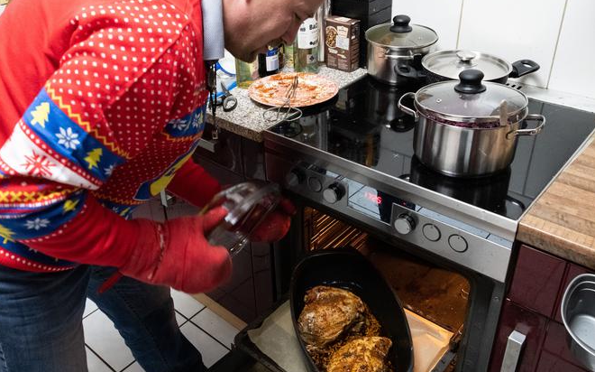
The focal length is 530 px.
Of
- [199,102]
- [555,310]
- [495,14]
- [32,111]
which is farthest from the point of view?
[495,14]

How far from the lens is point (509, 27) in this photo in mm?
1406

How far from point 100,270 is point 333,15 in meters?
0.97

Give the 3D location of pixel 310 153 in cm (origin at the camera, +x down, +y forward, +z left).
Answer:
(-7, 119, -3)

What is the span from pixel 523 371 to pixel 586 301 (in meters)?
0.23

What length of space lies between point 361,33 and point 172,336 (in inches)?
39.9

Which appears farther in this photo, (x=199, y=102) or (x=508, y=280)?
(x=508, y=280)

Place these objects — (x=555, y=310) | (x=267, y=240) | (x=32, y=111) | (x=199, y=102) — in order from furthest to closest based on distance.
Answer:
(x=267, y=240), (x=555, y=310), (x=199, y=102), (x=32, y=111)

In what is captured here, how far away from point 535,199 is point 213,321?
4.17 feet

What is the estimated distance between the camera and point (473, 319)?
1105 mm

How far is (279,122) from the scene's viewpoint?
4.27 ft

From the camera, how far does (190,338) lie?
1.84 m

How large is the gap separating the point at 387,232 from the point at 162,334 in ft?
2.31

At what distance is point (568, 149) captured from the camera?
1.15 metres

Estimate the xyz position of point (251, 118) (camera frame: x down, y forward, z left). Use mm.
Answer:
(-170, 1326, 116)

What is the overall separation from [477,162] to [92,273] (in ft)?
2.85

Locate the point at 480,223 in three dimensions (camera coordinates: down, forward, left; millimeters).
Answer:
(67, 977, -330)

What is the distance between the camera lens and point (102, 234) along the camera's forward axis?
0.78 metres

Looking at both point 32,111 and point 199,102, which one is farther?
point 199,102

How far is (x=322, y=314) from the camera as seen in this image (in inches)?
48.9

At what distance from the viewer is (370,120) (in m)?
1.31

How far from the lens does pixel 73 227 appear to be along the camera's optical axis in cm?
73

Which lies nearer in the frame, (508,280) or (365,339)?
(508,280)
